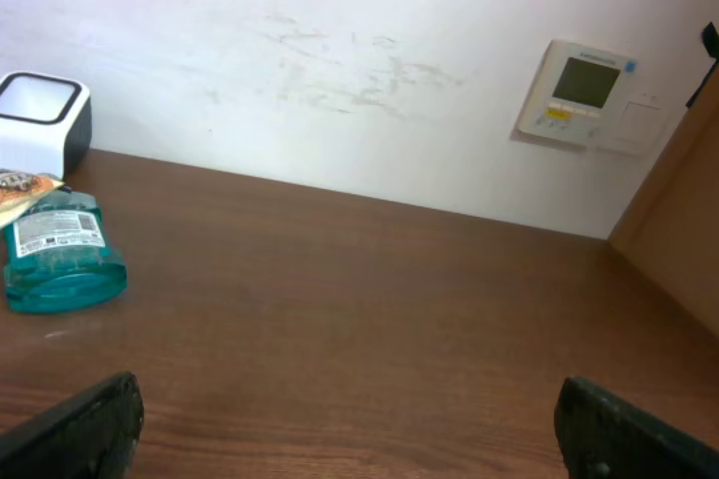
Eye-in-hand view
1. Still short of the teal bottle after the jaws advance 11 cm straight ahead? True or false?
True
2. Is the teal bottle further left than the gripper is? True or false?
True
